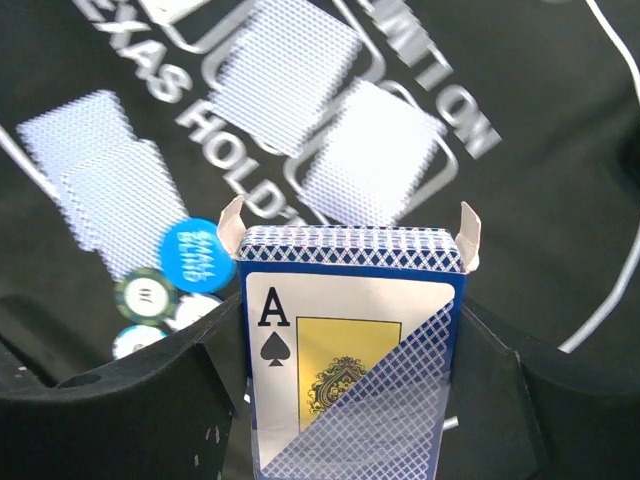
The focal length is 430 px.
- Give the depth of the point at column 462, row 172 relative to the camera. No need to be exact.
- 28 centimeters
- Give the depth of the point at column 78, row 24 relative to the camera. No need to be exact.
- 28 centimeters
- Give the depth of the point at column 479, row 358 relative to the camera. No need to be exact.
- 11 centimeters
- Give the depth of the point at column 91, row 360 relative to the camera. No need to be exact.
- 31 centimeters
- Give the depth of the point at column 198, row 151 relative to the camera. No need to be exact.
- 29 centimeters
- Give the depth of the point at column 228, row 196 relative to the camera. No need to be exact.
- 29 centimeters
